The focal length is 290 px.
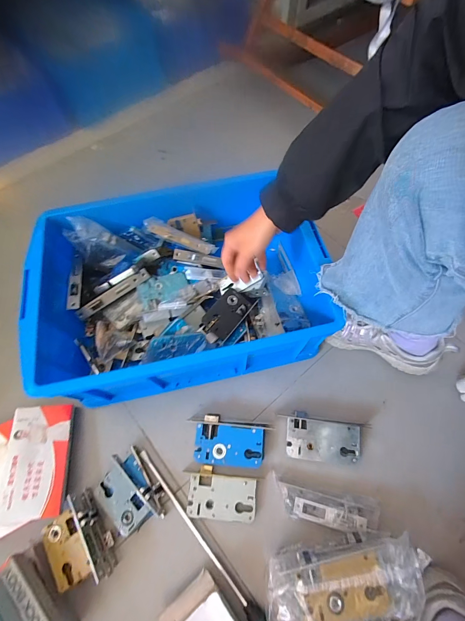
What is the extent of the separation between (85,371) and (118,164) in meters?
0.632

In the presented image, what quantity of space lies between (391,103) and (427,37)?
4.2 centimetres

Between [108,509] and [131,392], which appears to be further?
[131,392]

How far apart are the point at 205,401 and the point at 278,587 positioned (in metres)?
0.288

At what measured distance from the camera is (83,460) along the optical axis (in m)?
0.514

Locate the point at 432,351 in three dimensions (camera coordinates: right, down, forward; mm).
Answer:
(335, 69, 483)

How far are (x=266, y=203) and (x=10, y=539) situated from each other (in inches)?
25.49

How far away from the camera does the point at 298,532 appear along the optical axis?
1.546 feet

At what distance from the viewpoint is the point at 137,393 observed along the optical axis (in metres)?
0.552

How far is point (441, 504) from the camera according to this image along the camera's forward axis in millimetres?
515

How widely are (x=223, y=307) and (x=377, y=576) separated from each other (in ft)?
1.500

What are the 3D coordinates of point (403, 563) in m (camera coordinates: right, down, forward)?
(0.234, 0.346, 0.394)

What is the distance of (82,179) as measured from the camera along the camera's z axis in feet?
2.782

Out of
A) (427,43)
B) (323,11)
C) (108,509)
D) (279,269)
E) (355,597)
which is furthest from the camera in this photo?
(323,11)

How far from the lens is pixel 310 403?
55.8 centimetres

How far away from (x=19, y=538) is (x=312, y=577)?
1.505ft

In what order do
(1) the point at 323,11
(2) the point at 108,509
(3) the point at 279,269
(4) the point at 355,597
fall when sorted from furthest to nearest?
(1) the point at 323,11 → (3) the point at 279,269 → (2) the point at 108,509 → (4) the point at 355,597

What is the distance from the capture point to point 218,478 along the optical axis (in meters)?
0.493

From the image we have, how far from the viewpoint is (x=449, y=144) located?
0.660 feet

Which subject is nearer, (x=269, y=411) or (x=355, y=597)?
(x=355, y=597)

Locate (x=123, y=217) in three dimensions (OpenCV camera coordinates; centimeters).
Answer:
(-21.8, -18.7, 57.8)

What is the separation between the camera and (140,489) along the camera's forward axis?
47.7 centimetres

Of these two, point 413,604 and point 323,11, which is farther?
point 323,11
